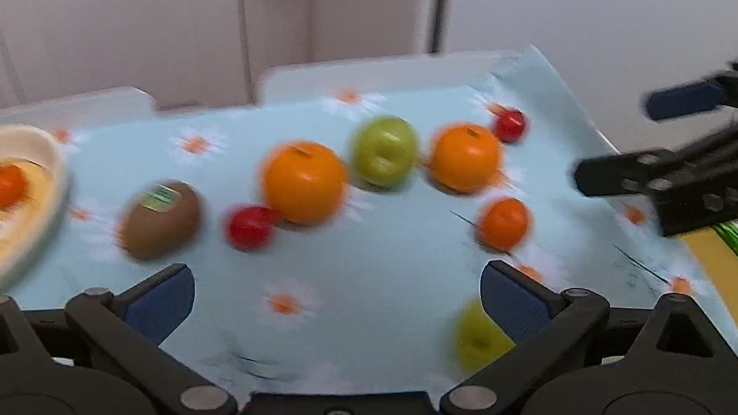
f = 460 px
Is the x-value of the kiwi larger than that of the green apple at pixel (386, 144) in the image?
no
To bring the kiwi into the middle of the view after focusing on the green apple, should I tell the operator to pan right or left?
left
